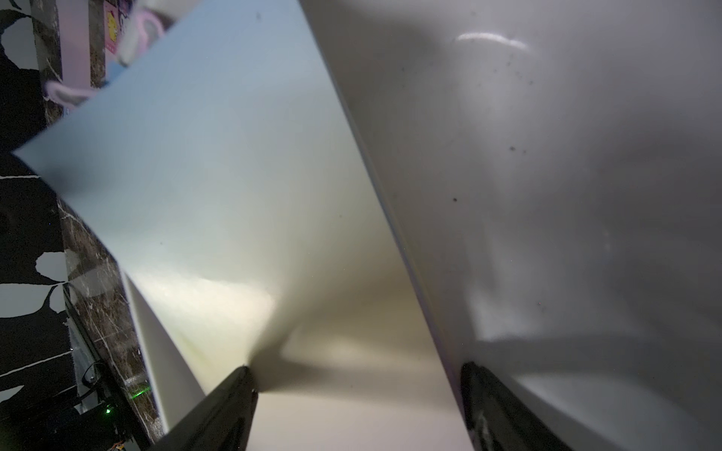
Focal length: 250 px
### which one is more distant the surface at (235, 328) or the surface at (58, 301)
The surface at (58, 301).

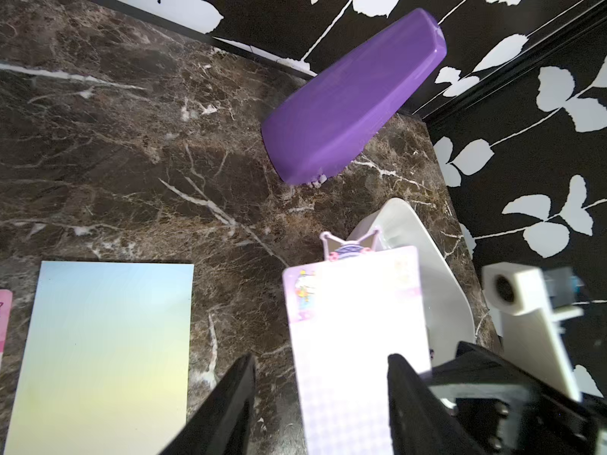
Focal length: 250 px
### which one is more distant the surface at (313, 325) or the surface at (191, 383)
The surface at (191, 383).

